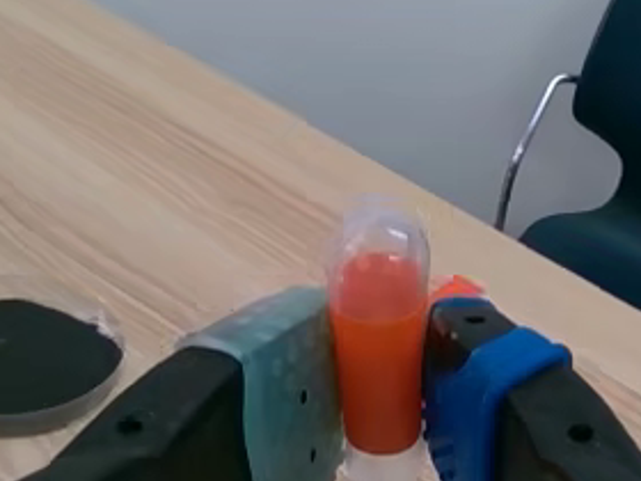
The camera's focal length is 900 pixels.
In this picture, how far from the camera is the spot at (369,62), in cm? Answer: ~119.6 cm.
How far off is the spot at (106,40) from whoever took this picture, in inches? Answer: ~26.9 in.
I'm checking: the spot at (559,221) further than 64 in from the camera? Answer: Nope.
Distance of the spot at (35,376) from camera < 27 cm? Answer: Nope.
